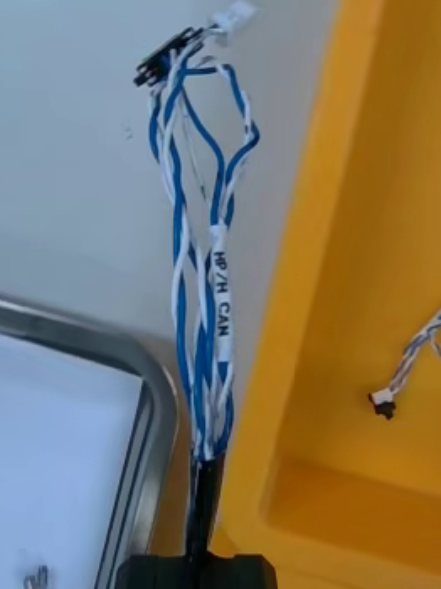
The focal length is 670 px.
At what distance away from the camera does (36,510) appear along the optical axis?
35.4 centimetres

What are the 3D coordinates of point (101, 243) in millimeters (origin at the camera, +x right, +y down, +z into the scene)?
(-59, -26, 329)

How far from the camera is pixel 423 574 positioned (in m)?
0.27

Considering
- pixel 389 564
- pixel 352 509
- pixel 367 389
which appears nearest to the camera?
pixel 389 564

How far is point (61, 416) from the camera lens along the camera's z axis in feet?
1.13

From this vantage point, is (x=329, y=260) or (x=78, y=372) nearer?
(x=329, y=260)

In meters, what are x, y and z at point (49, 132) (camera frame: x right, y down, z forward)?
(-0.085, -0.080, 0.322)

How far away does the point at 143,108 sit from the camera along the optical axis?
0.32 meters

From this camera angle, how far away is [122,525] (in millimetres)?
351

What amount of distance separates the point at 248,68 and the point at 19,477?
23.9cm

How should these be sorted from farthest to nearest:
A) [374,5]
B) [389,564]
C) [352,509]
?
[352,509] → [389,564] → [374,5]

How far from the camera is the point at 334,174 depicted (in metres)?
0.25

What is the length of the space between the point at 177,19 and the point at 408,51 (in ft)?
0.36

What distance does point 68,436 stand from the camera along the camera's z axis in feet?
1.13

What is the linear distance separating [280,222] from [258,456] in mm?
112

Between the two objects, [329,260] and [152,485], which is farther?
[152,485]

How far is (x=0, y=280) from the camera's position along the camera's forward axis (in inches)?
13.24

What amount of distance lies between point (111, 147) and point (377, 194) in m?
0.13

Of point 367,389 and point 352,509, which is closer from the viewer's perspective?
point 352,509

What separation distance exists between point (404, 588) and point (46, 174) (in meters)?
0.24

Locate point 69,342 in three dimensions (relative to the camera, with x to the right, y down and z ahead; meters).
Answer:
(-0.076, 0.024, 0.337)

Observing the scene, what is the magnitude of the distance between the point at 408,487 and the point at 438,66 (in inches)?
7.92

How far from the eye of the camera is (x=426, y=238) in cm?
31.2
